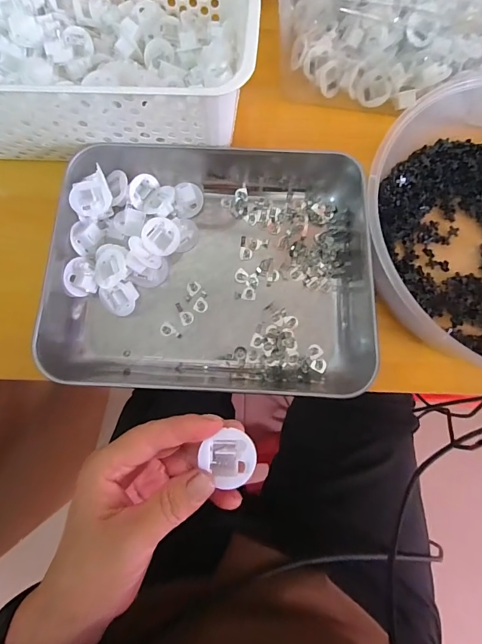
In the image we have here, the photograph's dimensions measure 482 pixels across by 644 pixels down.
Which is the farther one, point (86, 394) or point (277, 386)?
point (86, 394)

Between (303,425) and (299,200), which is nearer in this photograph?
(299,200)

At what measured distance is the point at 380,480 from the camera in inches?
16.49

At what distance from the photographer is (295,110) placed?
0.352 m

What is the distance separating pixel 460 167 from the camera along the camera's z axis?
32.1 centimetres

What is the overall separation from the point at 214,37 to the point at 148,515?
1.300 ft

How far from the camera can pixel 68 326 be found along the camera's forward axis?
280mm

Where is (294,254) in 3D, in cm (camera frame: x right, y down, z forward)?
(4.8, -6.2, 31.7)

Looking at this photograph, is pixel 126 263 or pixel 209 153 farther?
pixel 209 153

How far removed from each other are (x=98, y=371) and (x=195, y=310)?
0.092m

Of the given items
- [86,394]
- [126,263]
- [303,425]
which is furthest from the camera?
[86,394]

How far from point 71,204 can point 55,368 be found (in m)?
0.131

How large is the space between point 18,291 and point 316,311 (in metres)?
0.298

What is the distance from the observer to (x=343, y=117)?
1.143 feet

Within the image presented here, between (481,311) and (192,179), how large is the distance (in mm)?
283

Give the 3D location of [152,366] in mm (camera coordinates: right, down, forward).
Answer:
(-74, 35, 302)

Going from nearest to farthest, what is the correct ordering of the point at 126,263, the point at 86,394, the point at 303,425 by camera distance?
the point at 126,263
the point at 303,425
the point at 86,394

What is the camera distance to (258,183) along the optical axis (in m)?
0.340

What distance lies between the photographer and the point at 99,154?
291 mm

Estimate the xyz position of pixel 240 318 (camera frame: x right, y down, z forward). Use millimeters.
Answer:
(-1, -5, 313)

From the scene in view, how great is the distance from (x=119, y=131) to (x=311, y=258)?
0.194 metres

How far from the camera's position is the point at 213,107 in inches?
9.41

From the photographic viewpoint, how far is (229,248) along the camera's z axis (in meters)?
0.320
